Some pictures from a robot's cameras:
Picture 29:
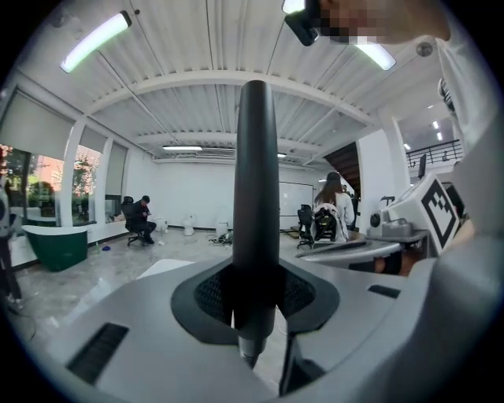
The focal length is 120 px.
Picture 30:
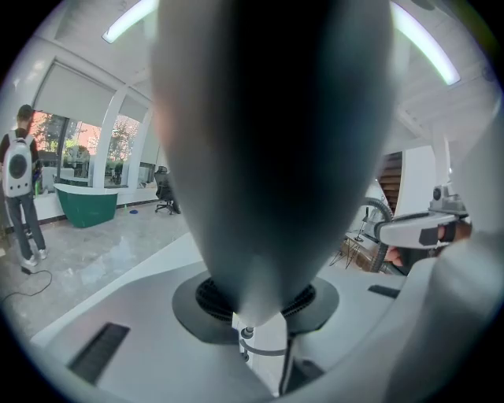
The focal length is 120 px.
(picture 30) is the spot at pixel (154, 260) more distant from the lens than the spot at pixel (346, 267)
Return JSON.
{"result": false}
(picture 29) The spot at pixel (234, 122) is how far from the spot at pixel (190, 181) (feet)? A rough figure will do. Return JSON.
{"result_ft": 9}
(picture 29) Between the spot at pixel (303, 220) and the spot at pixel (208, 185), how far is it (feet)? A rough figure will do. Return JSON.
{"result_ft": 11}
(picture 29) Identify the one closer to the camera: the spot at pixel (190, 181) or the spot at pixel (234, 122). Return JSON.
{"result": "spot at pixel (234, 122)"}
